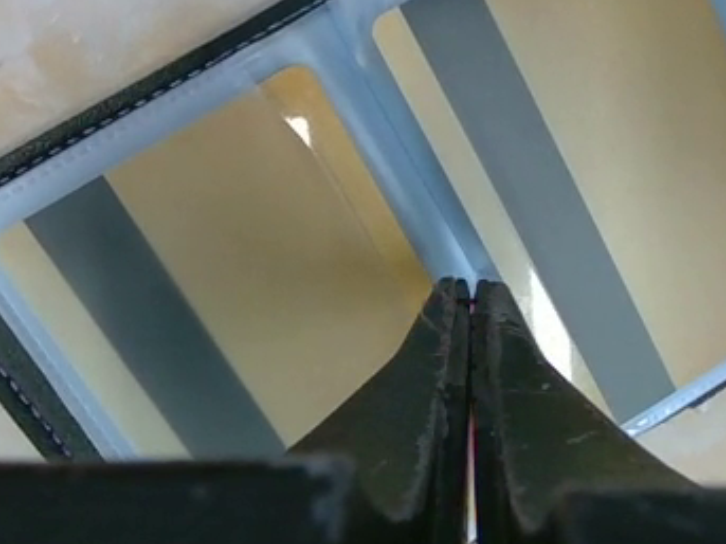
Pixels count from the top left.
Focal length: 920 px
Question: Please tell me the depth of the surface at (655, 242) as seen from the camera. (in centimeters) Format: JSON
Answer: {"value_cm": 16.1}

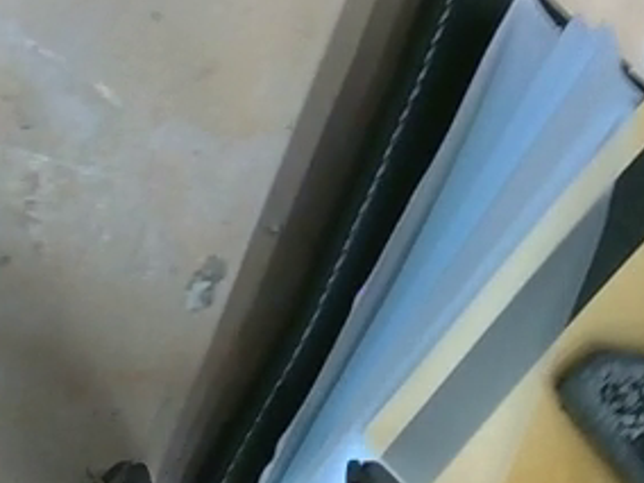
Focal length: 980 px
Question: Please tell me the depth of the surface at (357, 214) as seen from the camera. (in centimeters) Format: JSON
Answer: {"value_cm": 15.4}

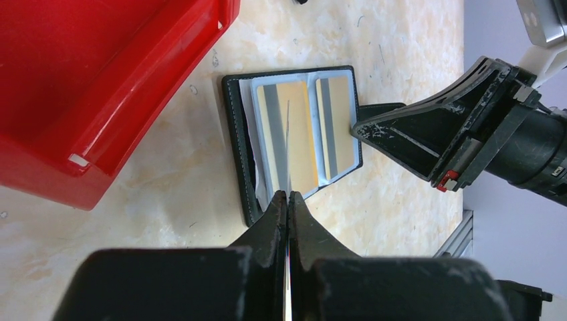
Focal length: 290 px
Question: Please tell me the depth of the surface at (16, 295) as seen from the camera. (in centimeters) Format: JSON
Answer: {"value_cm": 11.9}

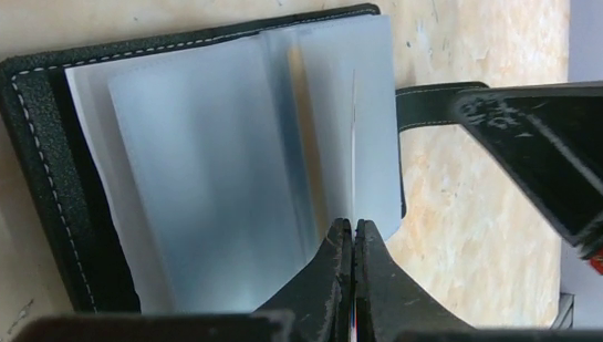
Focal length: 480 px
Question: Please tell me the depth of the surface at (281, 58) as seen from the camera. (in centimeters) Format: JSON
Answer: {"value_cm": 16.2}

